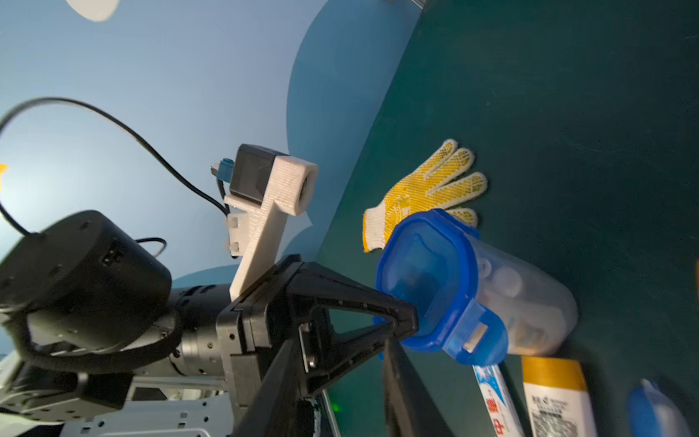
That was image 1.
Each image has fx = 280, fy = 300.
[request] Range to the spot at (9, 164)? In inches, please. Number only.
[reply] 17.7
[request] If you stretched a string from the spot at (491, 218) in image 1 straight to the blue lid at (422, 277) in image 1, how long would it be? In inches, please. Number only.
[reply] 6.8
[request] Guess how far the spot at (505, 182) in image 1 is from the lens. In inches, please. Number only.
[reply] 12.4
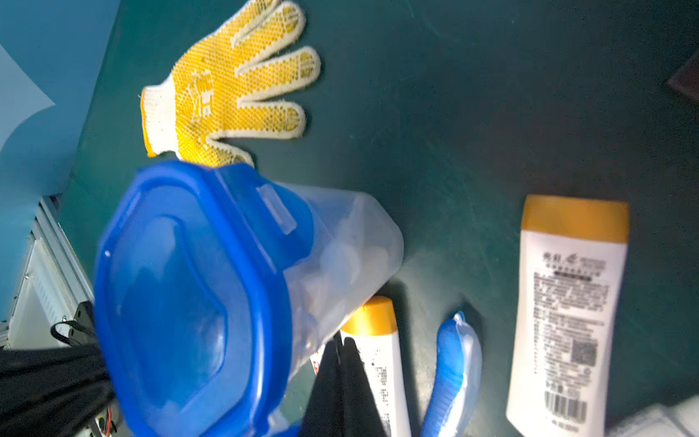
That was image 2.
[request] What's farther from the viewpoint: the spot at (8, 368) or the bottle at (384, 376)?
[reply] bottle at (384, 376)
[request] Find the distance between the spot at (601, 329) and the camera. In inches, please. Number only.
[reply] 5.6
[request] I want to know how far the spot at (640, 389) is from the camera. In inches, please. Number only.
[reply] 6.1
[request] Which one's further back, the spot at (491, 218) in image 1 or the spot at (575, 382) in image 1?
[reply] spot at (491, 218) in image 1
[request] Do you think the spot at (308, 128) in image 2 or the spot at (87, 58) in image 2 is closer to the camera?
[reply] spot at (308, 128) in image 2
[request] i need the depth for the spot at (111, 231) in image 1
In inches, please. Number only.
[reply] 5.3
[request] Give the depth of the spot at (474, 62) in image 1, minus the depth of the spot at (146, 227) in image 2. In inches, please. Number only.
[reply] 12.4
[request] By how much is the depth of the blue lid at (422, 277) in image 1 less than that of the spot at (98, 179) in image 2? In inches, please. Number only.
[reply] 7.4
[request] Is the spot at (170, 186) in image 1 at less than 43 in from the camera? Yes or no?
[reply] yes
